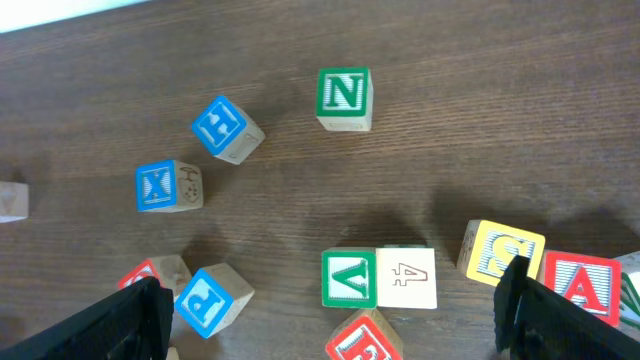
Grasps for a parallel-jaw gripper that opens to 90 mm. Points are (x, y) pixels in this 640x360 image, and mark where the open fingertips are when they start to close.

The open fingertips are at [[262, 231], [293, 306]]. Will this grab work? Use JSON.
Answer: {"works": false, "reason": "misses"}

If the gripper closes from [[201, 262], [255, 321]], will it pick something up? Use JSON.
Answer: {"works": true}

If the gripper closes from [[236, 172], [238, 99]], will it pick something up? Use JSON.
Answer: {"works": true}

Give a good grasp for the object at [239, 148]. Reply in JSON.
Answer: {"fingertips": [[210, 161], [262, 106]]}

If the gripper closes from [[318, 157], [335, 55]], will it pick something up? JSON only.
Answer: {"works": true}

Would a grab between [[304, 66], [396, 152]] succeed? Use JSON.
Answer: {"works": true}

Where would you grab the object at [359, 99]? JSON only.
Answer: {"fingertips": [[309, 107], [389, 104]]}

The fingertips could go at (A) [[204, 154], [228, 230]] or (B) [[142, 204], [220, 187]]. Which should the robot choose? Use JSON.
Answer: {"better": "B", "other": "slips"}

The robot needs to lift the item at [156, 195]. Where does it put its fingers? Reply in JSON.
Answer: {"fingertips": [[176, 151], [195, 226]]}

